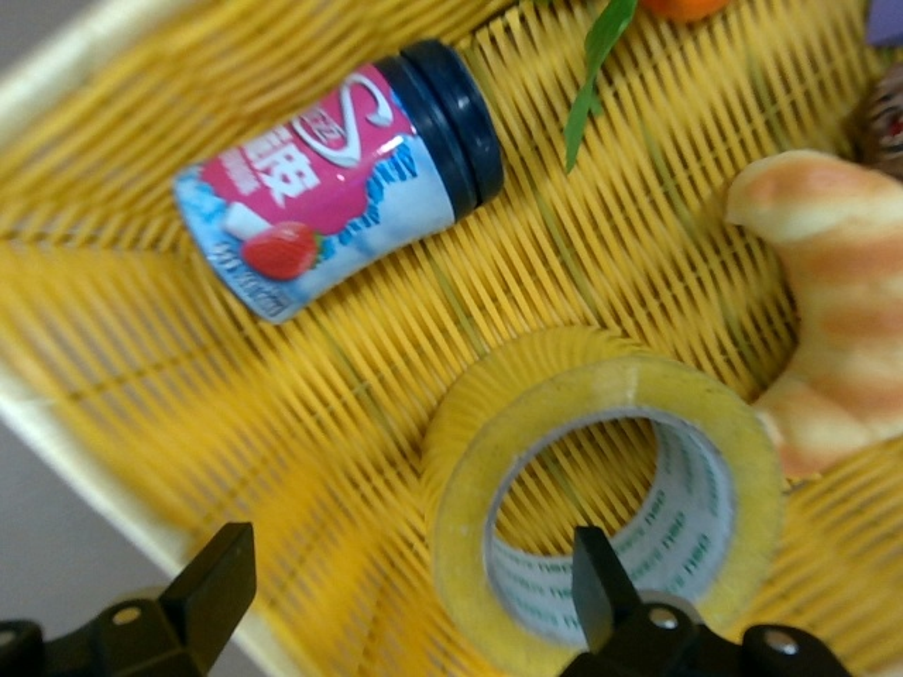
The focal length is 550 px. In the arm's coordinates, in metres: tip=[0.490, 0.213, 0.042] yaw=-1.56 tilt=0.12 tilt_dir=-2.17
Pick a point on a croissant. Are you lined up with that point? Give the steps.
Croissant: at (826, 296)
Where the gripper would land: (417, 519)
Error right in the picture: about 0.143 m
Error up in the picture: about 0.067 m
Picture right, in the arm's axes = (cos(yaw), sin(yaw)) = (cos(-1.56), sin(-1.56)) = (0.011, -1.000)
Picture up, in the arm's axes = (-sin(yaw), cos(yaw)) = (1.000, 0.011)
Move = error right * picture right + error up * picture up = 0.143 * (0.011, -1.000) + 0.067 * (1.000, 0.011) = (0.069, -0.142) m
Target = tip + move = (0.490, 0.213) + (0.069, -0.142) = (0.559, 0.071) m
Length of the move = sqrt(0.069^2 + (-0.142)^2) = 0.158 m
Lined up (within 0.02 m)? 0.158 >= 0.02, so no
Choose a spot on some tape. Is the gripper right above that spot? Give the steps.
Tape: at (607, 514)
Where the gripper would land: (417, 519)
Error right in the picture: about 0.077 m
Error up in the picture: about -0.021 m
Picture right, in the arm's axes = (cos(yaw), sin(yaw)) = (cos(-1.56), sin(-1.56)) = (0.011, -1.000)
Picture up, in the arm's axes = (-sin(yaw), cos(yaw)) = (1.000, 0.011)
Move = error right * picture right + error up * picture up = 0.077 * (0.011, -1.000) + (-0.021) * (1.000, 0.011) = (-0.020, -0.077) m
Target = tip + move = (0.490, 0.213) + (-0.020, -0.077) = (0.470, 0.136) m
Length of the move = sqrt((-0.020)^2 + (-0.077)^2) = 0.080 m
Lined up (within 0.02 m)? 0.080 >= 0.02, so no
